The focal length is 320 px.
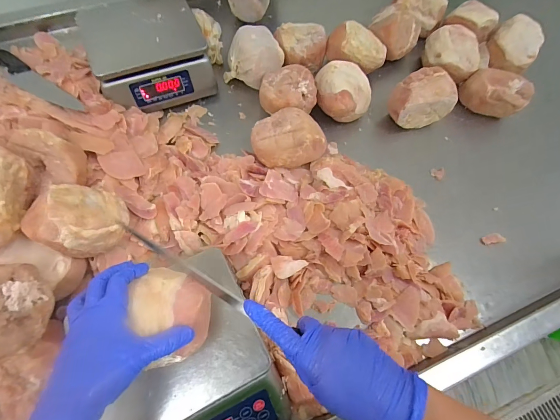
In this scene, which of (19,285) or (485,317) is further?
(485,317)

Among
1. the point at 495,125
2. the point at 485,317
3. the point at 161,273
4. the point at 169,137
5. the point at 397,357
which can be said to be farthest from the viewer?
the point at 495,125

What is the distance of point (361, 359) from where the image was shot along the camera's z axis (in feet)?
0.969

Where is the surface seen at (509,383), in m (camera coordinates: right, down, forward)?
(0.934, 0.705, 1.290)

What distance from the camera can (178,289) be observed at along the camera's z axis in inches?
14.09

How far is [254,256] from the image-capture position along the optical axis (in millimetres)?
537

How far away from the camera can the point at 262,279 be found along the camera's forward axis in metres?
0.517

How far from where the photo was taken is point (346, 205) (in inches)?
23.40

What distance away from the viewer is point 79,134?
57.6 centimetres

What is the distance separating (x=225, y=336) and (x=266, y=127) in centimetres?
39.1

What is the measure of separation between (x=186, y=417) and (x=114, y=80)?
606mm

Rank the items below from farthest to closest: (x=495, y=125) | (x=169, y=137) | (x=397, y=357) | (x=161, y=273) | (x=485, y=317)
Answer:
(x=495, y=125)
(x=169, y=137)
(x=485, y=317)
(x=397, y=357)
(x=161, y=273)

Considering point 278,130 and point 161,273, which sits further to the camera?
point 278,130

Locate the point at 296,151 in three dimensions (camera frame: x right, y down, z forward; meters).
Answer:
(0.030, -0.110, 0.599)

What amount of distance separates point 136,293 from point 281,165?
358 mm

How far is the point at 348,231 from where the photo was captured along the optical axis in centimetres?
56.6

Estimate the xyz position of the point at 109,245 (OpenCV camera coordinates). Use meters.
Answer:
(-0.281, 0.058, 0.519)

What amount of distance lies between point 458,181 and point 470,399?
1.056m

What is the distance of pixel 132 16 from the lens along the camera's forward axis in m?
0.657

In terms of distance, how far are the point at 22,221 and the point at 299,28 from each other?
2.232 ft

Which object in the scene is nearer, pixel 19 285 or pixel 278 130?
pixel 19 285

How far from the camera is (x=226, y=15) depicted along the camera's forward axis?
2.822 feet

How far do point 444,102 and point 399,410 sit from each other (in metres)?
0.624
